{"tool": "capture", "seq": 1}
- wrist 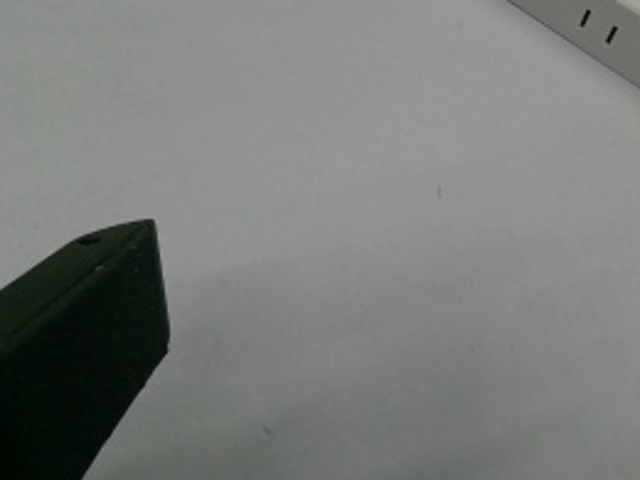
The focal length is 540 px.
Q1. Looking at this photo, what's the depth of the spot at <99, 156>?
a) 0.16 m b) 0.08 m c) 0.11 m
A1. a

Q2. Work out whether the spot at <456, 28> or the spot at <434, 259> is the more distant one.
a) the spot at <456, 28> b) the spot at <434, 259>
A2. a

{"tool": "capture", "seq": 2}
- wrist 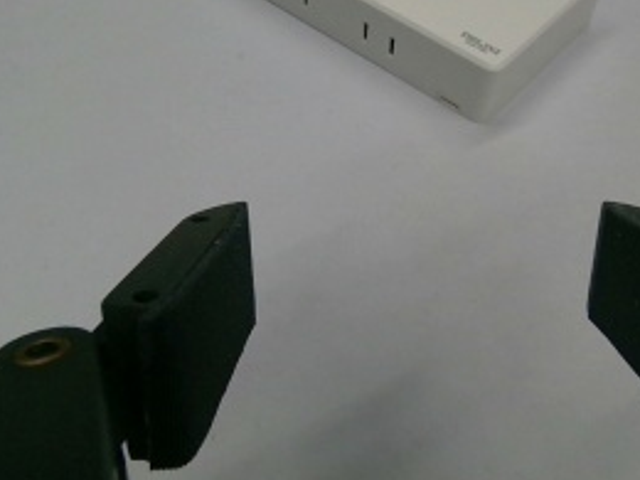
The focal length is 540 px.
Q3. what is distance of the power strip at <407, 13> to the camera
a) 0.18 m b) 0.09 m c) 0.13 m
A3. a

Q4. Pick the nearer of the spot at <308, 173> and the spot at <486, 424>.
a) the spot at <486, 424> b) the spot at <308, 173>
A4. a

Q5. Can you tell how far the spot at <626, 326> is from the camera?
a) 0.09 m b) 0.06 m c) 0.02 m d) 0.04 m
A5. a

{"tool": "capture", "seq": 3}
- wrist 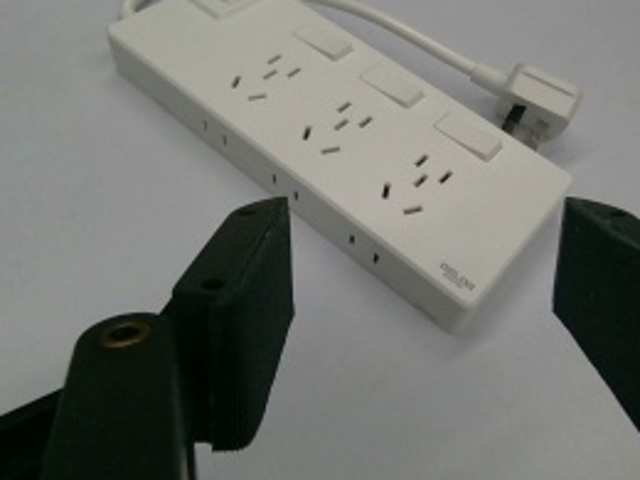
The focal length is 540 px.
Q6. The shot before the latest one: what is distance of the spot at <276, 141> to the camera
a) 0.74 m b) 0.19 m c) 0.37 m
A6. b

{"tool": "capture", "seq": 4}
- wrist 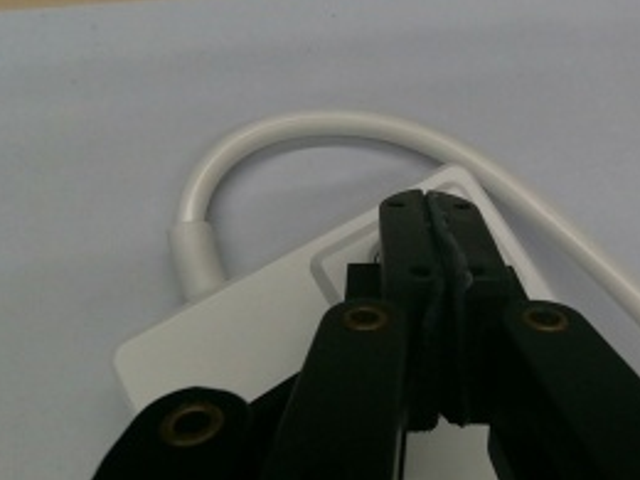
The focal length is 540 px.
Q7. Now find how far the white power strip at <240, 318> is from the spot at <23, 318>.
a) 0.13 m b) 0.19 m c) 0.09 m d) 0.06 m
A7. d

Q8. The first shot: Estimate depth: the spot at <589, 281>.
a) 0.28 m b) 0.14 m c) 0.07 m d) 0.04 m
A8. b

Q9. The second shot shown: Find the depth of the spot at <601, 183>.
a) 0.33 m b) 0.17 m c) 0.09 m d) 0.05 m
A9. b

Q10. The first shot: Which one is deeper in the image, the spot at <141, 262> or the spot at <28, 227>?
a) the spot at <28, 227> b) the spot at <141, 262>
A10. a

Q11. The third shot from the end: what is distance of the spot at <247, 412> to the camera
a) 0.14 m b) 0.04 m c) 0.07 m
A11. a

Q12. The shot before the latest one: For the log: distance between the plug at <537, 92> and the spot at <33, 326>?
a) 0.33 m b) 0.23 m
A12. b

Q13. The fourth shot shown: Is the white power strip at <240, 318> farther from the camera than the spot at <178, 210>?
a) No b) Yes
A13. a

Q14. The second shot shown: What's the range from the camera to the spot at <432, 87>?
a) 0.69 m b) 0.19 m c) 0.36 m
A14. b

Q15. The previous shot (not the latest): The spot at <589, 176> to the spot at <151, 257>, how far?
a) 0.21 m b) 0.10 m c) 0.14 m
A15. a

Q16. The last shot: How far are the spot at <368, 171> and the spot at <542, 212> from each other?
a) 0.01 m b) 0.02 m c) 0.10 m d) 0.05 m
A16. d

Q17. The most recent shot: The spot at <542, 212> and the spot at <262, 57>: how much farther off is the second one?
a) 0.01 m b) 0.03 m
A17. b

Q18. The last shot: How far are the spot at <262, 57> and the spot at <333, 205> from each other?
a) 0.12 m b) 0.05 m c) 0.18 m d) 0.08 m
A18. b

